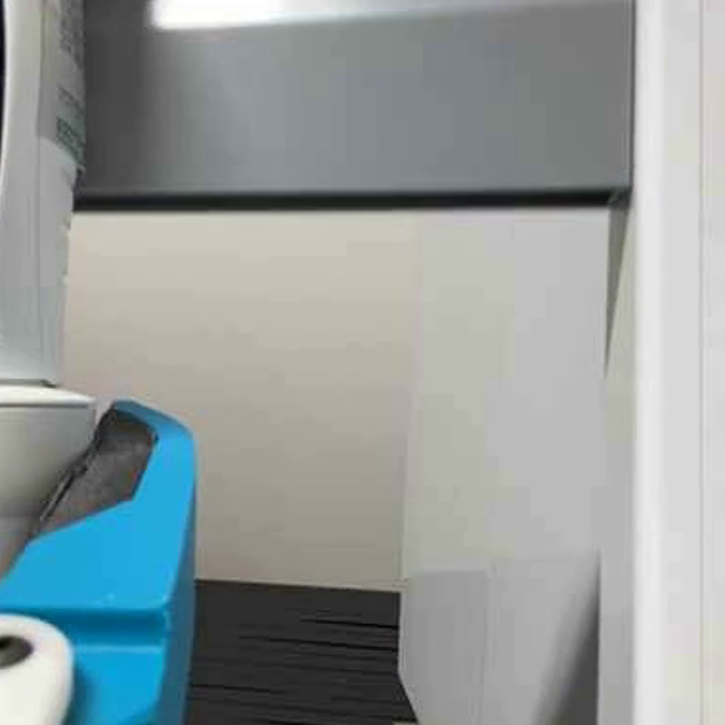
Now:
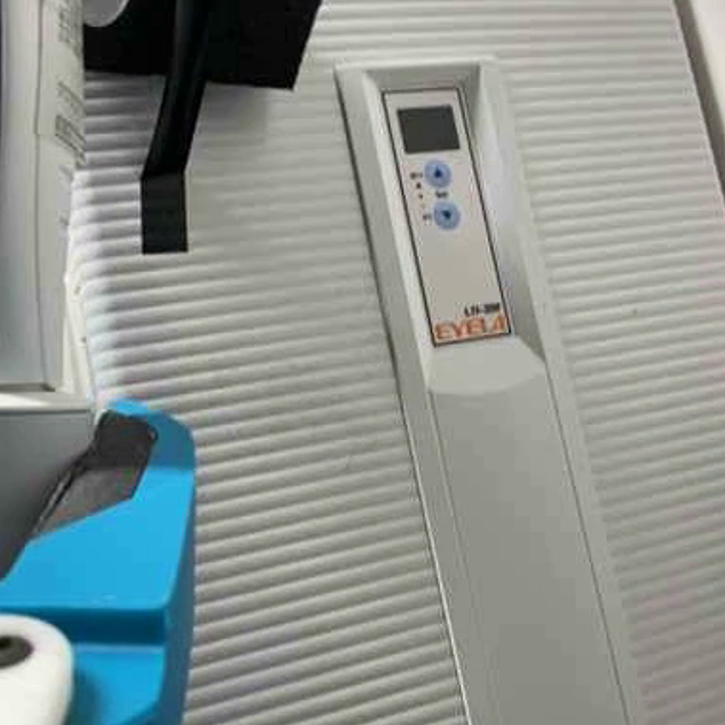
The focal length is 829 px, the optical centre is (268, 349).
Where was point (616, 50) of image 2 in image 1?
out of view
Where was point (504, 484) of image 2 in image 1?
out of view
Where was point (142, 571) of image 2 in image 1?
on the gripper
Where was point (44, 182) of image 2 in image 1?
moved
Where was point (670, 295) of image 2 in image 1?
out of view
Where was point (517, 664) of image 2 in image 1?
out of view
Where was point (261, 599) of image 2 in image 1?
out of view
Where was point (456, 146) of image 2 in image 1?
out of view
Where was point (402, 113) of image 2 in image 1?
out of view
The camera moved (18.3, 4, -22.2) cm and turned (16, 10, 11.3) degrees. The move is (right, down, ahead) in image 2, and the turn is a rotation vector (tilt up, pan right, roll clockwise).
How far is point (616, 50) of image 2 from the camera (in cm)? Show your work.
In image 1: out of view, so can't triangulate
Estimated depth ≈ 42.1 cm
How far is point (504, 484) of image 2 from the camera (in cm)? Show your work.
In image 1: out of view, so can't triangulate
Estimated depth ≈ 35.9 cm
